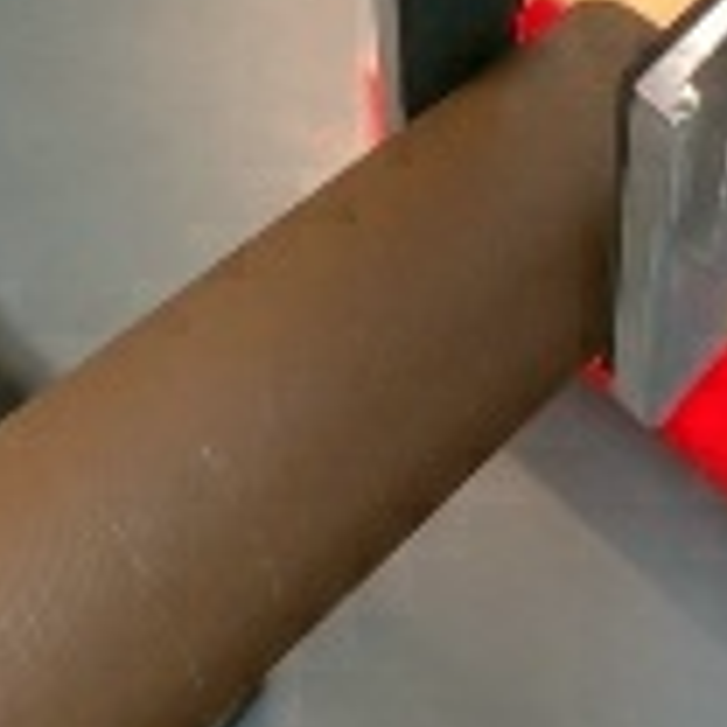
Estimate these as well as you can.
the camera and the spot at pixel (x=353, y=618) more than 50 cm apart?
nope
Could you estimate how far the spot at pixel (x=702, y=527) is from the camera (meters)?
0.315 m
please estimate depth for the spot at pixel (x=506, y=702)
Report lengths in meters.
0.298 m
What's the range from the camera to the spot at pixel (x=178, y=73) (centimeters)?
43.1 cm
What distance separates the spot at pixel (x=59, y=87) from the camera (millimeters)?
434 mm
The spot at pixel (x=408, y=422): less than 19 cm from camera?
yep
